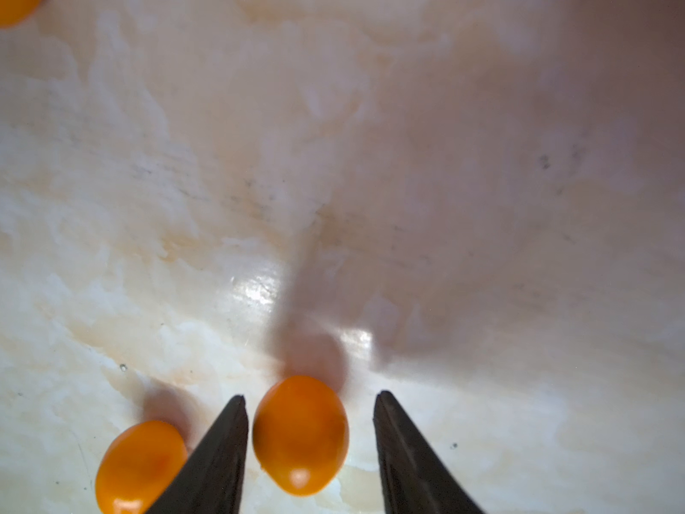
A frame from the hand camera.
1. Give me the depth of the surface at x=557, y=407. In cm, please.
About 11.0 cm.
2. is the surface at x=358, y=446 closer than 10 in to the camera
Yes.
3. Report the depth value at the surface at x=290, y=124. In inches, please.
Close to 3.2 in.
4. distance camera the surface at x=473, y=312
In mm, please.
Somewhere near 99 mm.
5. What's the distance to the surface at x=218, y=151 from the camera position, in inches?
It's roughly 3.3 in from the lens.
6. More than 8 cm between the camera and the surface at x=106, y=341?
Yes.
